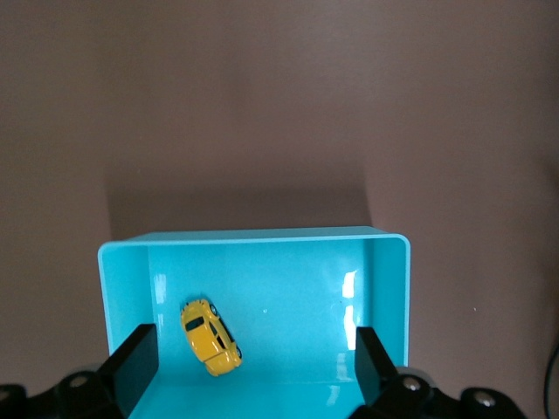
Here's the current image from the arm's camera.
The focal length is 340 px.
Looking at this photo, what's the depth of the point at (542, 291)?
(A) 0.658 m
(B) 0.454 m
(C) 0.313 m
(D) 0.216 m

B

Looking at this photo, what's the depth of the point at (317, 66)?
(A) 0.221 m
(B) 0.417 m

B

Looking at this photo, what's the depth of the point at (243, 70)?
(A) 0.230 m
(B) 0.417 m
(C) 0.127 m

B

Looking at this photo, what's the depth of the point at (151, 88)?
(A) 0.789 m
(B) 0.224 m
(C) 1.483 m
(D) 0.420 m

D

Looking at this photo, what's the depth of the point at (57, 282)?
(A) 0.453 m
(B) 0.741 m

A

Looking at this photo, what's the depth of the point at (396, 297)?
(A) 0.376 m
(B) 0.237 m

A

